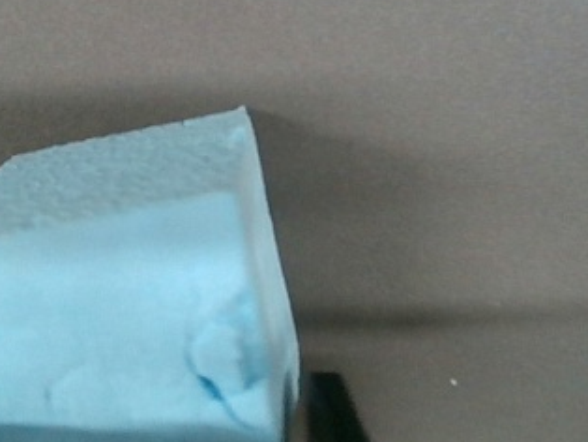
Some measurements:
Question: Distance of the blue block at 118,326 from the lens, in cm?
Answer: 10.9

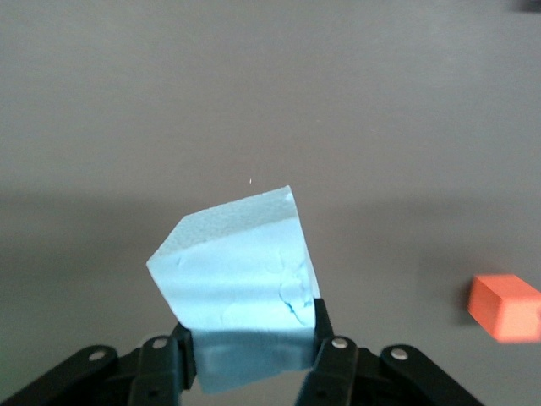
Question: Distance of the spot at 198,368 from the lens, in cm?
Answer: 12.6

